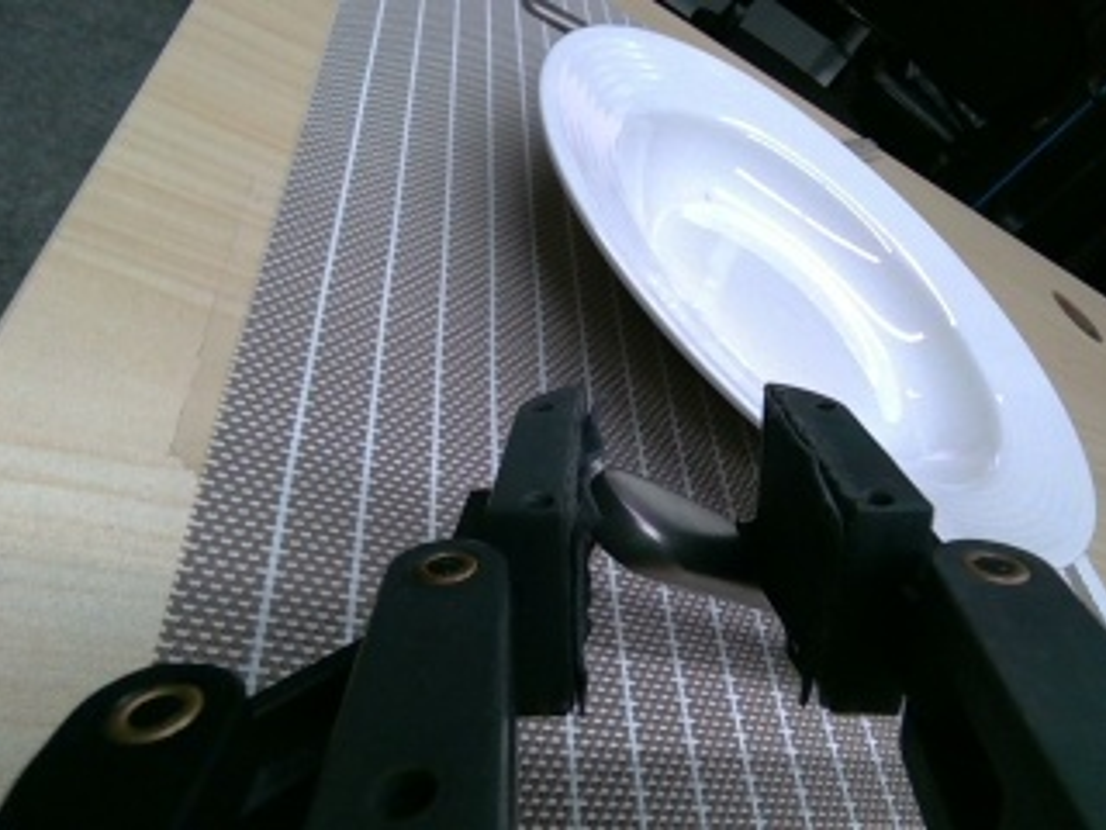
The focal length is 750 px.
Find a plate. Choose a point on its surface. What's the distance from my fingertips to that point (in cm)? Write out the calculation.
Where the fingertips would meet: pixel (679, 465), depth ≈ 11.4 cm
Plate: pixel (786, 268), depth ≈ 28.0 cm
Forward = object depth - fingertip depth = 28.0 - 11.4 = 16.6 cm
Right of the fingertips ≈ 5.4 cm
Down from the fingertips ≈ -6.3 cm
Straight-line distance = √(forward² + right² + down²) = √(16.6² + 5.4² + (-6.3)²) = 18.6 cm
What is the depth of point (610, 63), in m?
0.23
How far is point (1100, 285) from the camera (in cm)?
161.5
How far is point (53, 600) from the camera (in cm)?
9.7
